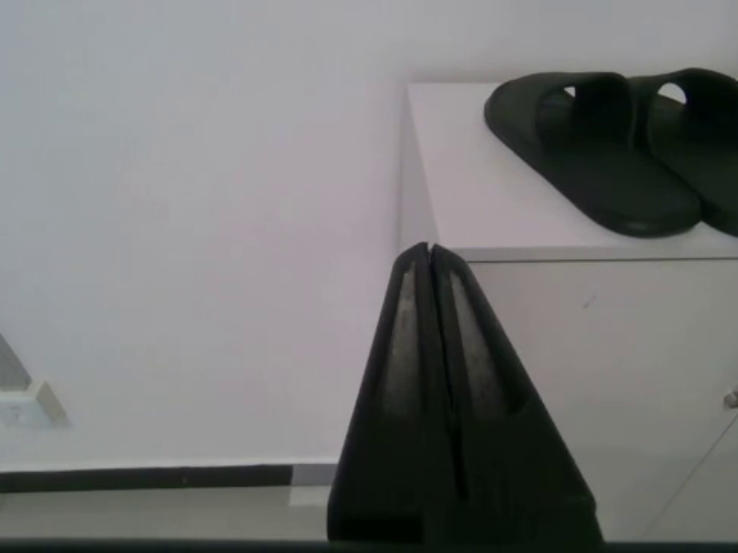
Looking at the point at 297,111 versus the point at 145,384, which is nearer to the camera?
the point at 297,111

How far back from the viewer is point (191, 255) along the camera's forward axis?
26.24 inches

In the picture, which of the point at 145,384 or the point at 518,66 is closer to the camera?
the point at 518,66

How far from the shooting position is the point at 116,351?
76.7 centimetres

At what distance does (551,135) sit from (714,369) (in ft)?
0.730

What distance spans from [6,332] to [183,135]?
434 millimetres

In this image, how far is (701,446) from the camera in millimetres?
451

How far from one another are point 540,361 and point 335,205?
0.352 m

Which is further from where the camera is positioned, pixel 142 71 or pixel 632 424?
pixel 142 71

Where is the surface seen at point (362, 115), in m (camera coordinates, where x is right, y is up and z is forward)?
(-0.008, 0.180, 0.562)

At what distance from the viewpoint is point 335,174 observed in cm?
60.2

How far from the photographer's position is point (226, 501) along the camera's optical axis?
0.977m

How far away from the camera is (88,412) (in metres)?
0.854

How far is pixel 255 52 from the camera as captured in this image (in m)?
0.523

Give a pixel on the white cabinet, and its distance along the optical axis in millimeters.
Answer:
[621, 369], 367 millimeters

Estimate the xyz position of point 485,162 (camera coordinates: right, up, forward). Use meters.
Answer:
(0.087, 0.087, 0.375)

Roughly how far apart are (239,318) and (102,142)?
0.290 m

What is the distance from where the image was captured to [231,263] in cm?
67.5
